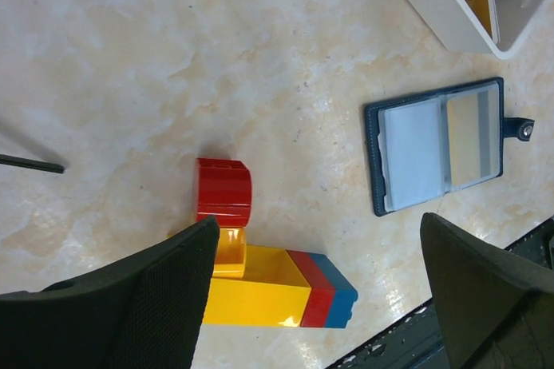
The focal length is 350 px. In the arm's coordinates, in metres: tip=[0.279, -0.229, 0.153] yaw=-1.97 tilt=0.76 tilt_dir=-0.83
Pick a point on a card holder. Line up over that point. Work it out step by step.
Card holder: pixel (437, 131)
Going straight down, the gripper lands at: (258, 171)
Offset right in the picture ≈ 0.163 m
Offset up in the picture ≈ 0.028 m
Picture right, in the arm's axes = (cos(yaw), sin(yaw)) = (cos(-1.97), sin(-1.97)) = (-0.389, -0.921)
Picture up, in the arm's axes = (-sin(yaw), cos(yaw)) = (0.921, -0.389)
Move = offset right · picture right + offset up · picture up = 0.163 · (-0.389, -0.921) + 0.028 · (0.921, -0.389) = (-0.038, -0.161) m
New position = tip + move = (0.279, -0.229) + (-0.038, -0.161) = (0.241, -0.390) m
Length of the move = √((-0.038)² + (-0.161)²) = 0.165 m
Lined up to begin with (within 0.02 m)? 0.165 ≥ 0.02, so no
